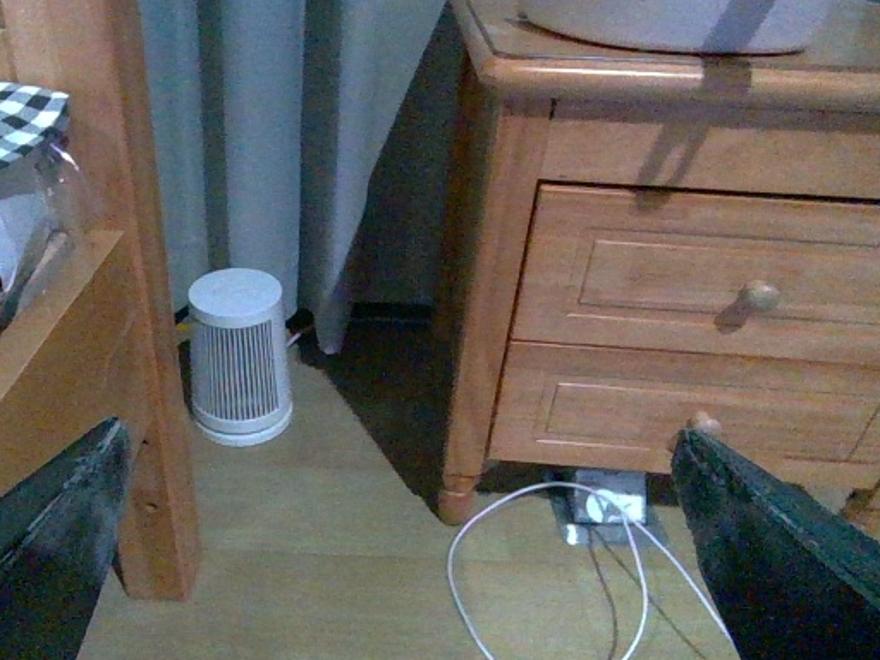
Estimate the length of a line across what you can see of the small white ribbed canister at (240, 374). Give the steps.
Real span ≈ 22.2 cm
Edge pixels: (237, 268), (243, 445)
Span in the image = sqrt((243 - 237)^2 + (445 - 268)^2) = 177 px
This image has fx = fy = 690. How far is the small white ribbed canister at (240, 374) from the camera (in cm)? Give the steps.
Depth = focal length * real span / span in the image = 690 * 22.2 / 177 = 86.5 cm
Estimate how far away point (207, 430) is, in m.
0.871
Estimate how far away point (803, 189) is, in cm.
51.1
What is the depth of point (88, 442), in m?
0.098
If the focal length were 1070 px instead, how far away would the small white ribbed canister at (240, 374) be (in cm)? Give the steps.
Depth = focal length * real span / span in the image = 1070 * 22.2 / 177 = 134.2 cm
